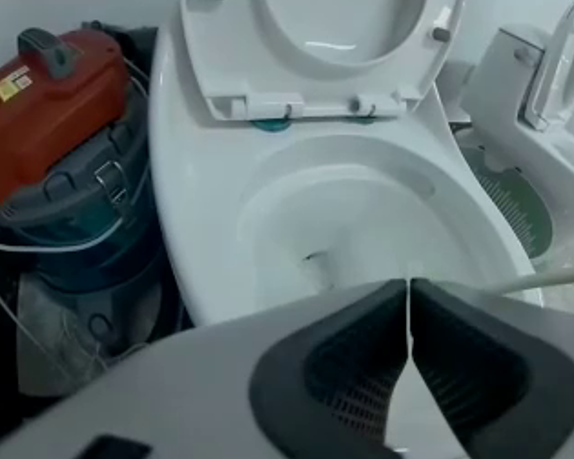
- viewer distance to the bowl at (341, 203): 446 millimeters
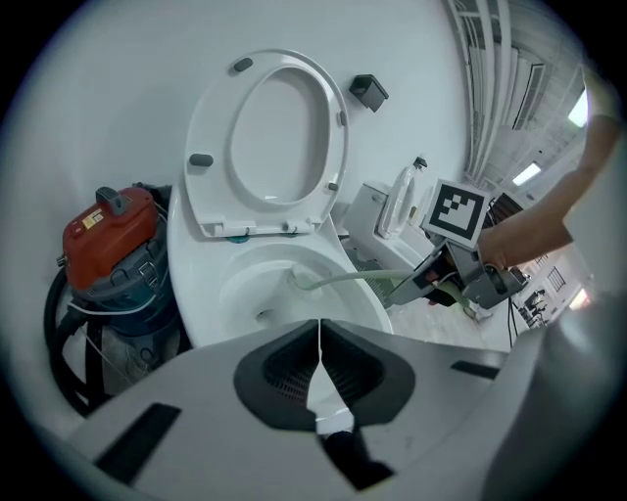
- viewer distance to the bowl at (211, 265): 232 millimeters
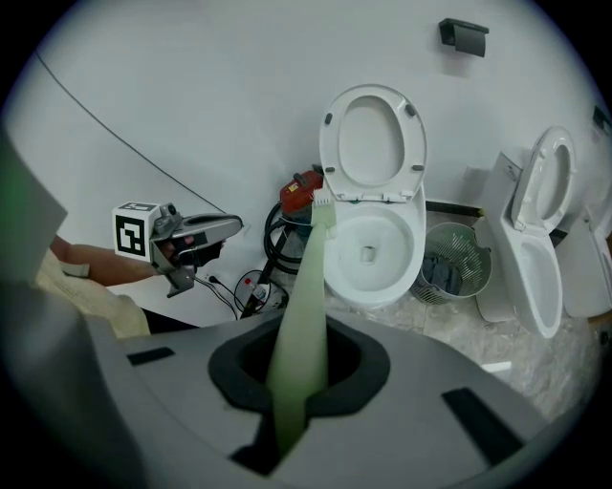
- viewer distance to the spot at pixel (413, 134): 324 millimeters
